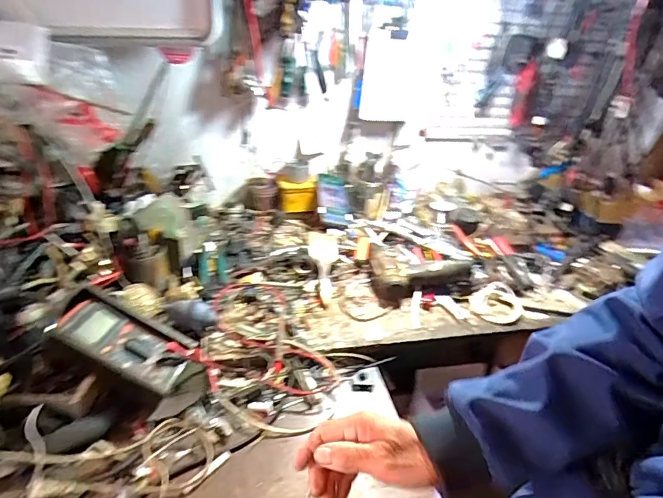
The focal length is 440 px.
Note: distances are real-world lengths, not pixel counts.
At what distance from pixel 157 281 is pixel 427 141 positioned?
858mm

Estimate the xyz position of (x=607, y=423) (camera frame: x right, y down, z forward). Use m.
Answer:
(0.226, 0.144, 0.377)

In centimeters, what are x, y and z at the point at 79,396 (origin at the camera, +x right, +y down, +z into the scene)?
(-35.0, 20.4, 58.4)

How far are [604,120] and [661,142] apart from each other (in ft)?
1.069

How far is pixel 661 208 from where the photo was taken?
124.3cm

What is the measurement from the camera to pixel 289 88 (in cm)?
110.0

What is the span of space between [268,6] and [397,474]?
1.336 m

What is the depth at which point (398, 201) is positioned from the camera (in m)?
1.273

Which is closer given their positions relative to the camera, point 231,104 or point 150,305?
point 150,305

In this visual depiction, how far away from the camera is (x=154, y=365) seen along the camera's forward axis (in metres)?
0.637

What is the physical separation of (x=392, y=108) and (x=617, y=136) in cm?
60.6

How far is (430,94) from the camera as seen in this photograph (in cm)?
125.0

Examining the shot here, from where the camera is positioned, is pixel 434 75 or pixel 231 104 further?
pixel 434 75

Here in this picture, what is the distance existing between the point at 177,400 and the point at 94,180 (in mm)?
539

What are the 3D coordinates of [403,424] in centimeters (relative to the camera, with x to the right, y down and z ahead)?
(6.4, 16.0, 40.4)

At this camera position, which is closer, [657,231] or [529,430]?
[529,430]

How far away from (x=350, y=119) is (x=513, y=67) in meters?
0.458

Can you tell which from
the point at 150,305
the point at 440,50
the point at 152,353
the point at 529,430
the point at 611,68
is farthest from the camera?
the point at 440,50

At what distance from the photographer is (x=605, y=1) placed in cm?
107.5

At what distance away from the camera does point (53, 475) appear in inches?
20.60

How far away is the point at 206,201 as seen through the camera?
109.7 centimetres

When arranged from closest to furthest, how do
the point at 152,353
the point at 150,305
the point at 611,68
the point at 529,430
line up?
the point at 529,430 < the point at 152,353 < the point at 150,305 < the point at 611,68

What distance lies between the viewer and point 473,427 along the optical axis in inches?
15.13
